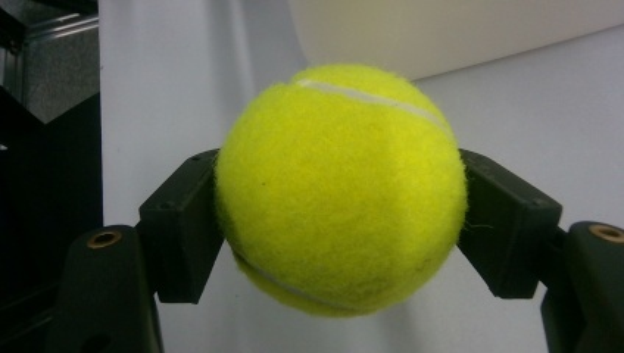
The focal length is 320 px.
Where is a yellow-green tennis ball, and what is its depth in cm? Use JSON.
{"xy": [340, 181], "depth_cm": 6.8}
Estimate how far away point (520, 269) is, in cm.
7.5
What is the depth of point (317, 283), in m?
0.071
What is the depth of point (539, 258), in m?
0.073
